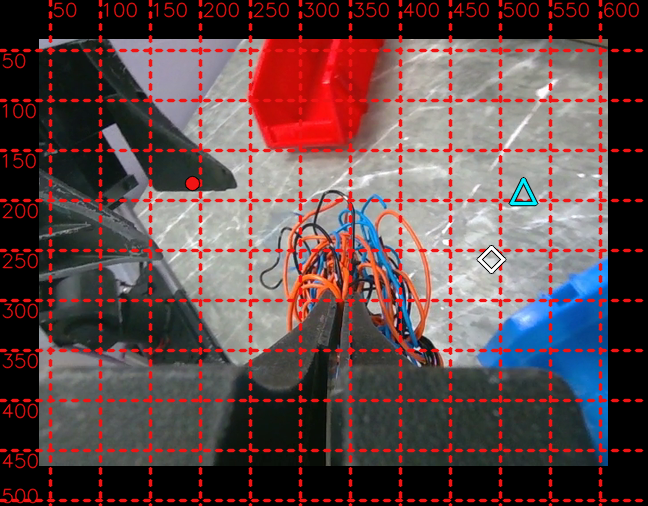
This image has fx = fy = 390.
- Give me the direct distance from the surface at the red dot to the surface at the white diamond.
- The distance is about 9.6 in.
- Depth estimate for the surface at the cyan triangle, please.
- 12.5 in.
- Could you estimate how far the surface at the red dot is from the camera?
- I'd say 10.7 in.
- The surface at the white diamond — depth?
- Roughly 12.6 in from the viewpoint.
